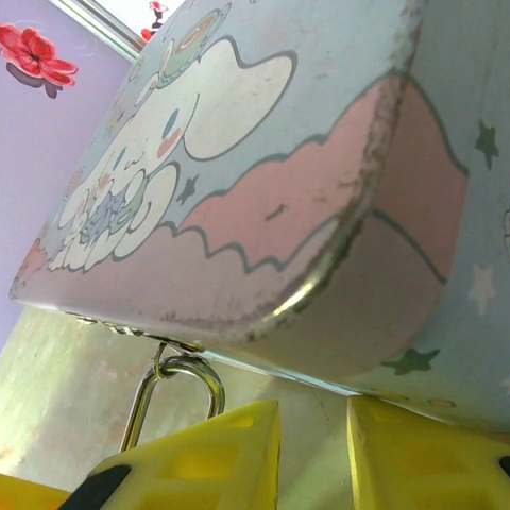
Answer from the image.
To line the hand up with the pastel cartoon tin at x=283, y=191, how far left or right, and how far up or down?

left by 0.5 centimeters, then up by 5.8 centimeters

